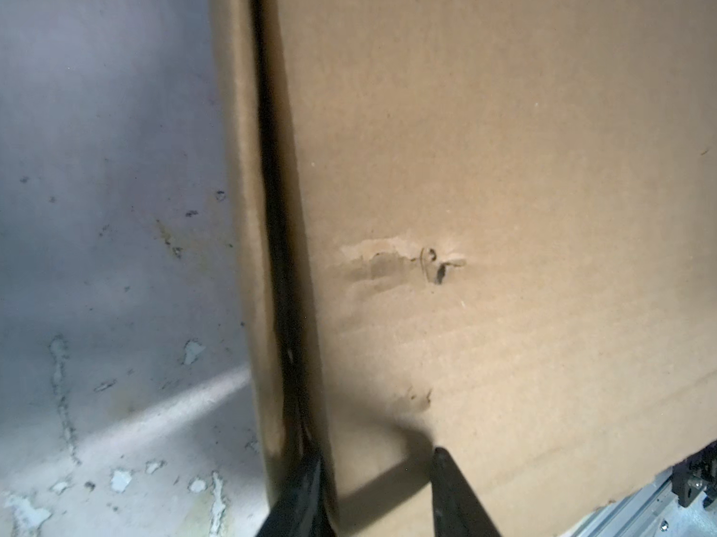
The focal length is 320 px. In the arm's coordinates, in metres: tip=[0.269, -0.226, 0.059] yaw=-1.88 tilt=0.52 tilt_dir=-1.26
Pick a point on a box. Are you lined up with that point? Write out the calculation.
Box: pixel (545, 214)
Spot straight below the gripper: (369, 463)
Gap right in the picture ~ 0.056 m
Gap up in the picture ~ 0.067 m
Picture right, in the arm's axes = (cos(yaw), sin(yaw)) = (cos(-1.88), sin(-1.88)) = (-0.304, -0.953)
Picture up, in the arm's axes = (-sin(yaw), cos(yaw)) = (0.953, -0.304)
Move = gap right * picture right + gap up * picture up = 0.056 * (-0.304, -0.953) + 0.067 * (0.953, -0.304) = (0.047, -0.074) m
New position = tip + move = (0.269, -0.226) + (0.047, -0.074) = (0.316, -0.300) m
Distance to move = sqrt(0.047**2 + (-0.074)**2) = 0.088 m
Lined up (within 0.02 m)? 0.088 >= 0.02, so no
